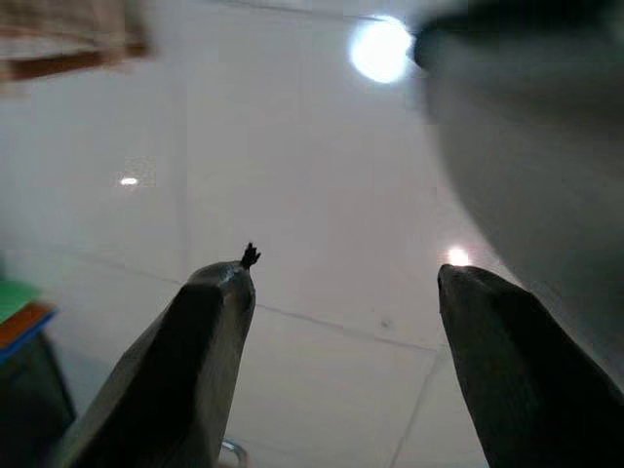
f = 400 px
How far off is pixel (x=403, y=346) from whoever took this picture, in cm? The depth is 85.5 centimetres.
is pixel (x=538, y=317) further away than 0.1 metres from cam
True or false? false
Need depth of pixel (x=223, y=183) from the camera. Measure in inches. 32.0 inches.
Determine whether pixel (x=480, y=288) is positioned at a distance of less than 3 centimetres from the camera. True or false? false
